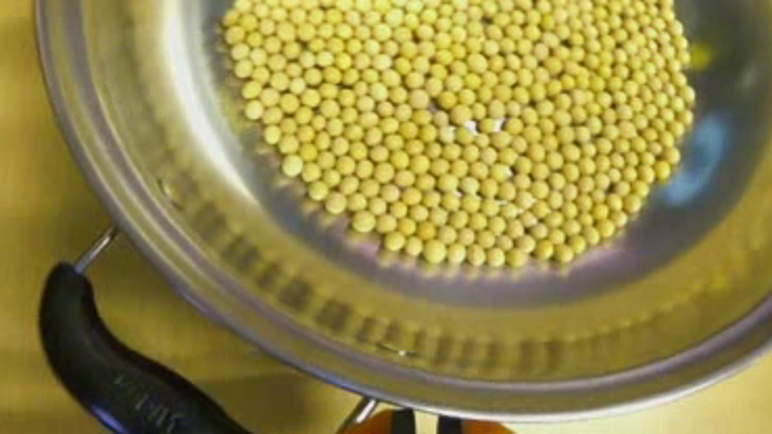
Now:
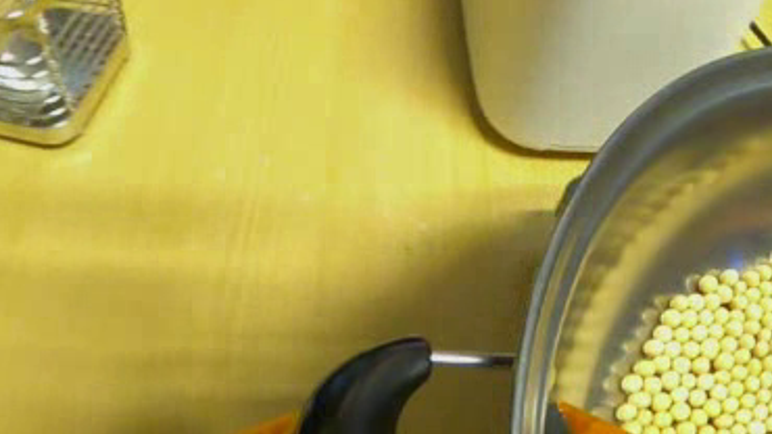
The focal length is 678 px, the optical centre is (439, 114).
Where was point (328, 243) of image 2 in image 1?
out of view
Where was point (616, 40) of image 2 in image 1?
out of view
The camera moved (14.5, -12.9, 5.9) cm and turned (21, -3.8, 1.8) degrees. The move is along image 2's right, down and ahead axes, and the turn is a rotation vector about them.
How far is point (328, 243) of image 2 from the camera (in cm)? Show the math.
In image 1: out of view, so can't triangulate
Depth by eye ≈ 30.7 cm
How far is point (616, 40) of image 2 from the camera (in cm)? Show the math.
In image 1: out of view, so can't triangulate
Depth by eye ≈ 29.1 cm
